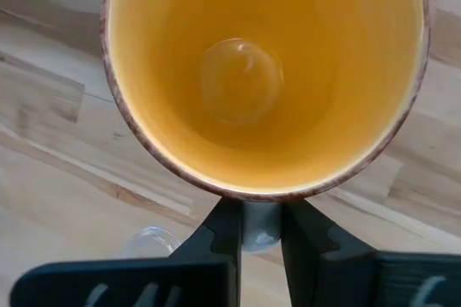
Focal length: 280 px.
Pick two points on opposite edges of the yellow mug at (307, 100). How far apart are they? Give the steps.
True size ≈ 7.3 cm
Opposite edges: (115, 100), (414, 100)
Size in pixels = 414 - 115 = 299 px
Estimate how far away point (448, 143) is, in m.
0.241
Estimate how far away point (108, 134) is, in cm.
29.5
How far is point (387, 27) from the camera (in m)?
0.078
